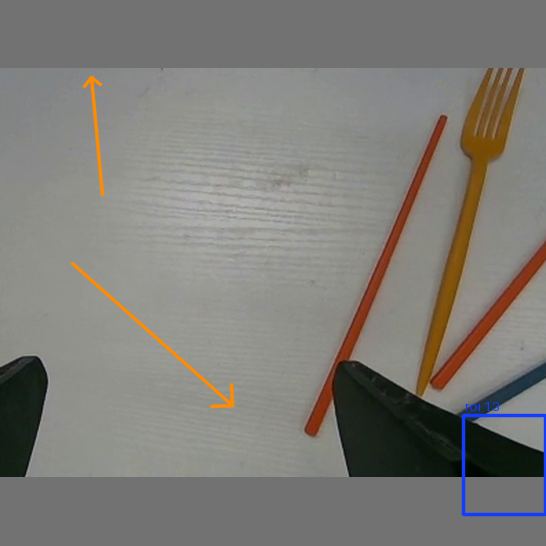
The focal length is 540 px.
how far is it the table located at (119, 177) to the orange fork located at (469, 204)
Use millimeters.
196 millimetres
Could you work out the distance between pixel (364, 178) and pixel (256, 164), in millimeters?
61 millimetres
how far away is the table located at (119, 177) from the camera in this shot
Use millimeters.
317 millimetres
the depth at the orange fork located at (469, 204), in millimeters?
300 millimetres
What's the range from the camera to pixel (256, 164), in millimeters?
314 millimetres
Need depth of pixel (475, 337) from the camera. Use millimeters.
293 millimetres
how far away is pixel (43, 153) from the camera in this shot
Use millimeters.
321 millimetres
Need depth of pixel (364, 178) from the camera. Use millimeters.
309 millimetres
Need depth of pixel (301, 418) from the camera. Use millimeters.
291 millimetres
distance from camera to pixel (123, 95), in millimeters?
324 millimetres
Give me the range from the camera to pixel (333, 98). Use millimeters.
317 millimetres
